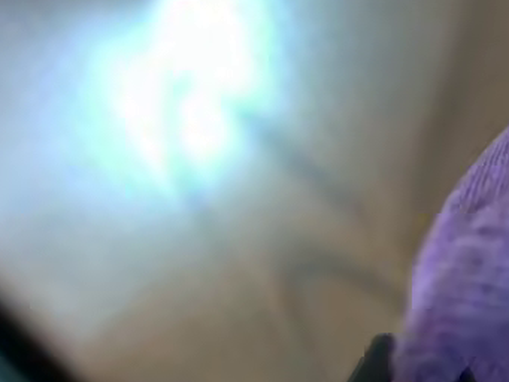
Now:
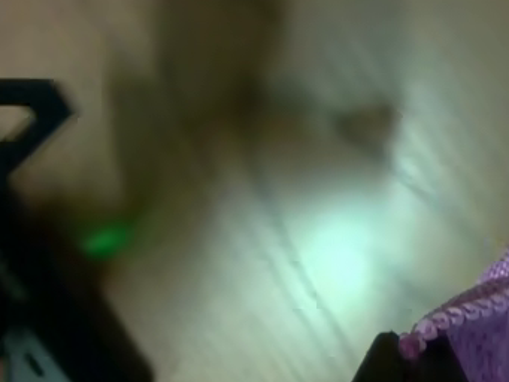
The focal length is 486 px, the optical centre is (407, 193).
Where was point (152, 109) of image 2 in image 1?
out of view
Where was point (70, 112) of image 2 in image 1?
out of view
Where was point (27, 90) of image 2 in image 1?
moved
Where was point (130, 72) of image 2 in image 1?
out of view
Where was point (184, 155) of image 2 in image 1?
out of view
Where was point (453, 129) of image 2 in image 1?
out of view
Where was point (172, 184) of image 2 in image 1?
out of view
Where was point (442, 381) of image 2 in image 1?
on the gripper
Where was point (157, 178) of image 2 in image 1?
out of view
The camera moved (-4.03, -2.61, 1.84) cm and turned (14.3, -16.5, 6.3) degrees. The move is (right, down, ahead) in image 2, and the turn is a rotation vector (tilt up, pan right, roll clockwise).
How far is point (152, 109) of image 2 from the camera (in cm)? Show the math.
In image 1: out of view, so can't triangulate
Estimated depth ≈ 23.4 cm
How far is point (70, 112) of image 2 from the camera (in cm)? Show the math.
In image 1: out of view, so can't triangulate
Estimated depth ≈ 18.8 cm
